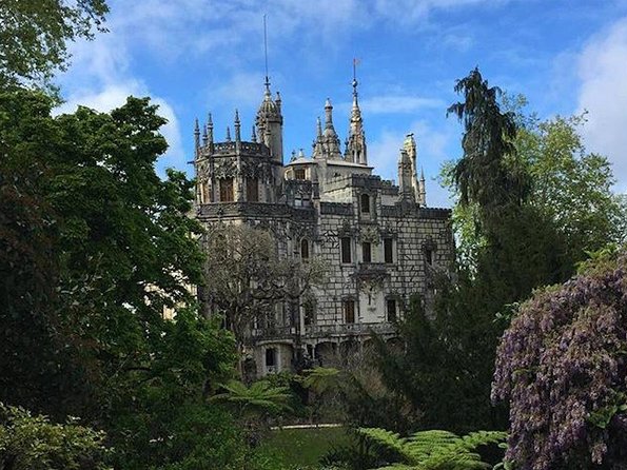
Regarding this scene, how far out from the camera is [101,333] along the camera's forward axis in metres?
14.5

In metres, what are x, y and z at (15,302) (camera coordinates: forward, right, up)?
(9.07, -3.18, -0.73)

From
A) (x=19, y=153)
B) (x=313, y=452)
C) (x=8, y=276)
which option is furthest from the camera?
(x=313, y=452)

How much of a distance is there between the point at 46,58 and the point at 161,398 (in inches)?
301

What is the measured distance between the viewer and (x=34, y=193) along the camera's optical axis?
1016 cm

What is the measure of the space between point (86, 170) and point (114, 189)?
1.89 ft

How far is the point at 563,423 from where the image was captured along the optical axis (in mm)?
10672

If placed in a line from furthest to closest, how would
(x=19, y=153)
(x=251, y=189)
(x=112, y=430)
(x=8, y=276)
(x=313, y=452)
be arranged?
(x=251, y=189) → (x=313, y=452) → (x=112, y=430) → (x=19, y=153) → (x=8, y=276)

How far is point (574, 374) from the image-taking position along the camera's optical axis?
10.6m

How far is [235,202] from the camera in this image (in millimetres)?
42989

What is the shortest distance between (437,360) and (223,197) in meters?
29.5

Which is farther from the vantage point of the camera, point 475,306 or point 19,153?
point 475,306

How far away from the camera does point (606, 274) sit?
11.0 metres

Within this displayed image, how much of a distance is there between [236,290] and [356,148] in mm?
41812

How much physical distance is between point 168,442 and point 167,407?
2.78ft

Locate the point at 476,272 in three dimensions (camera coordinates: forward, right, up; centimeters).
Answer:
(1667, 321, -74)

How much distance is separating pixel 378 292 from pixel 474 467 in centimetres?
3749

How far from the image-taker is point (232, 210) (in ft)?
142

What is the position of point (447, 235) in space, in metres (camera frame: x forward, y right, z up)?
(52.58, 8.30, -0.03)

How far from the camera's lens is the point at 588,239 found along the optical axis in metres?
17.1

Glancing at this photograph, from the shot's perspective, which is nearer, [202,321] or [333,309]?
[202,321]

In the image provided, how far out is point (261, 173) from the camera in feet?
145

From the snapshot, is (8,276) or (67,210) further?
(67,210)
